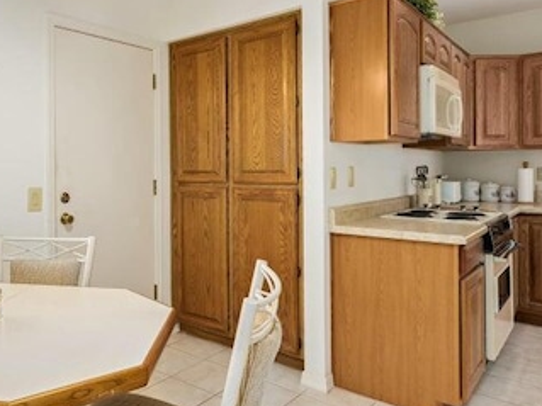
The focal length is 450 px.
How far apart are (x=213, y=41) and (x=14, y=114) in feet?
4.83

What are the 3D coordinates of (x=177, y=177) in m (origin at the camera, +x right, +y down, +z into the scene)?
(-0.73, -0.20, 3.35)

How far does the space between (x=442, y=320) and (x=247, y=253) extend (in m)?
1.15

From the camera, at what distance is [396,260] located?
2.61 m

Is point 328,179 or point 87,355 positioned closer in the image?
point 87,355

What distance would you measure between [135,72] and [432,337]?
96.2 inches

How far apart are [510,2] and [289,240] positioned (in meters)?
3.05

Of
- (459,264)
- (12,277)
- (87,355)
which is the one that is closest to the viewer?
(87,355)

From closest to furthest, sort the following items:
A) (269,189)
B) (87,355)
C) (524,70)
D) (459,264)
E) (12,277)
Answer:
(87,355) → (12,277) → (459,264) → (269,189) → (524,70)

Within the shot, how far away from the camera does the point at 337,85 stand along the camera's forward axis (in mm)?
2761

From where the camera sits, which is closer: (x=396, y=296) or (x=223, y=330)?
(x=396, y=296)

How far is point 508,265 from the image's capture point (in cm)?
328

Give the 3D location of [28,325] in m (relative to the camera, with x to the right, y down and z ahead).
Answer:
(-0.76, 0.39, 1.29)

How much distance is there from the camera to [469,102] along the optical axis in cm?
438

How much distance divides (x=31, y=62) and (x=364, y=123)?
6.31ft

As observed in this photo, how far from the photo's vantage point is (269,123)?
2905 mm

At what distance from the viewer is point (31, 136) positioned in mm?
2336

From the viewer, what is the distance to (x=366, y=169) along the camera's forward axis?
10.5ft

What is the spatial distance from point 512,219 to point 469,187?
2.93ft

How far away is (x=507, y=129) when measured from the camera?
441cm

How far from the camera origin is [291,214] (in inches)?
112

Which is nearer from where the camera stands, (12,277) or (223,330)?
(12,277)

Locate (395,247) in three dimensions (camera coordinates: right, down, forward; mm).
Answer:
(612, 225, 2613)
